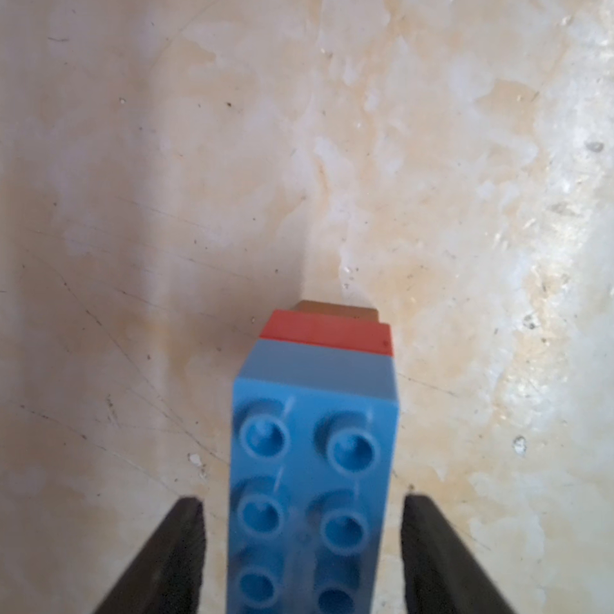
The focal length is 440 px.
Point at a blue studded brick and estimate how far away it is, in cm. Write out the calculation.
Position in the image: (310, 460)
Opposite edges: (229, 486), (387, 492)
Apparent size = √((387 − 229)² + (492 − 486)²) = 158 px
Real size ≈ 3.0 cm
Depth = focal length × real size ÷ apparent size = 440 × 3.0 ÷ 158 = 8.4 cm
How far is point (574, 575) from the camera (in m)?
0.190
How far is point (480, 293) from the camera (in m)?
0.167
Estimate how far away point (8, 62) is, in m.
0.174
